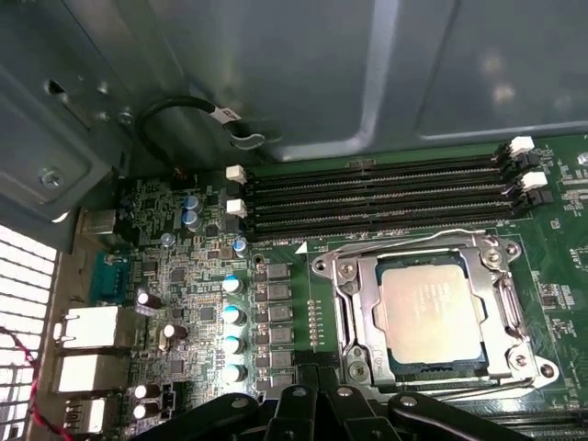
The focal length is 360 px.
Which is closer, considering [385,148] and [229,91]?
[229,91]

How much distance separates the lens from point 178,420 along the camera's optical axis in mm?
97

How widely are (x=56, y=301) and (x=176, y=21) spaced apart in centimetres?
12.5

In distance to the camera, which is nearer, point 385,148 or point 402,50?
point 402,50

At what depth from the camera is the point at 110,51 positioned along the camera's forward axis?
0.443 ft

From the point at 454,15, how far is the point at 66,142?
0.494ft

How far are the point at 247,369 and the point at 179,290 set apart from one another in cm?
5.3

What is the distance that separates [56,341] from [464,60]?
0.208m

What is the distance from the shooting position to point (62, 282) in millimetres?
160

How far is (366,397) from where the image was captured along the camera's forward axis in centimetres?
11.3

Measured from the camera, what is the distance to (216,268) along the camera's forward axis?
190 mm

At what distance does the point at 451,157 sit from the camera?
7.78 inches

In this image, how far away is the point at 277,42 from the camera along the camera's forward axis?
0.460 feet

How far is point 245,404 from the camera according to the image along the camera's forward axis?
0.344ft

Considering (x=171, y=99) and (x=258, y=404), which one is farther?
(x=171, y=99)

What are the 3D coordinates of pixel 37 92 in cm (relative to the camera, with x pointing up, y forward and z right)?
(4.5, 12.1, -8.6)

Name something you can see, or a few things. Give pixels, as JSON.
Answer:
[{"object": "thin wire lever", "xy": [443, 234]}, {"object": "red-black wire", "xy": [34, 392]}, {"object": "black cable", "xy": [184, 101]}]

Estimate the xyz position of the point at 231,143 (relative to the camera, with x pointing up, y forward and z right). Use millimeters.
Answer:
(43, 193, -33)
